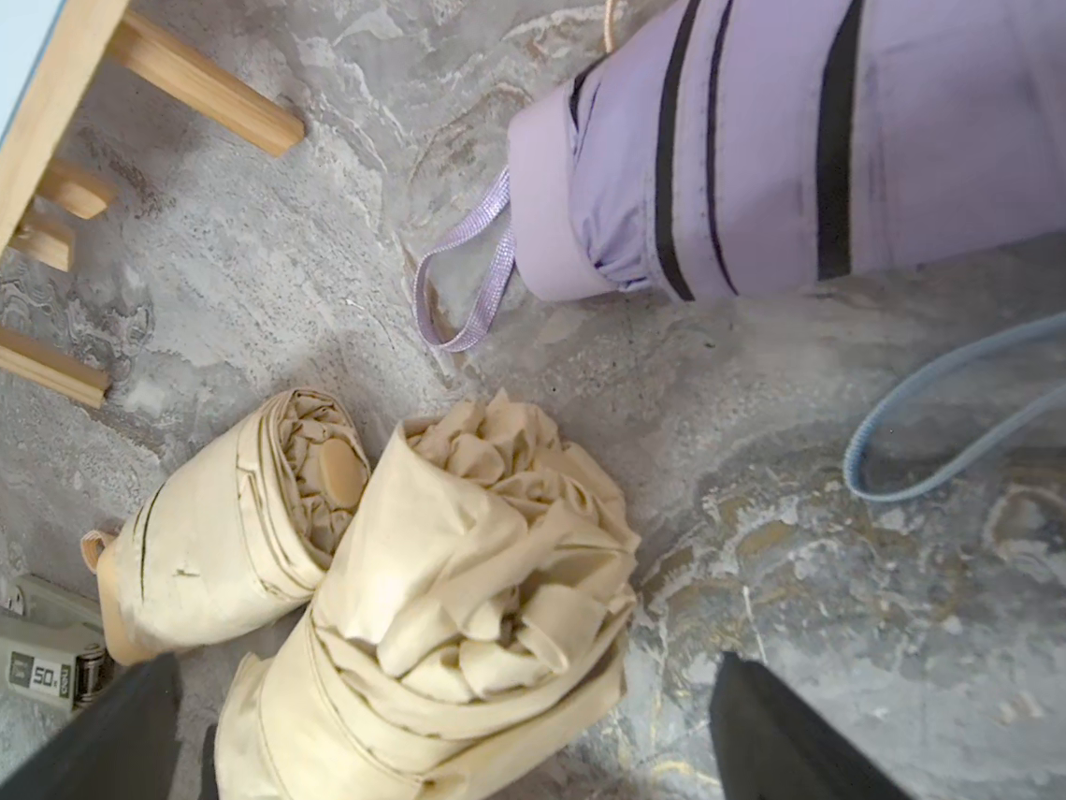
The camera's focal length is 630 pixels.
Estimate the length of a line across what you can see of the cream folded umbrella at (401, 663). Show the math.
Real size ≈ 6.7 cm
Edges: (312, 604), (543, 758)
Size in pixels = sqrt((543 - 312)^2 + (758 - 604)^2) = 278 px
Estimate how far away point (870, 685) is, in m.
0.136
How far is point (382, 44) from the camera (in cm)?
24.5
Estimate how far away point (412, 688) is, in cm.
13.8
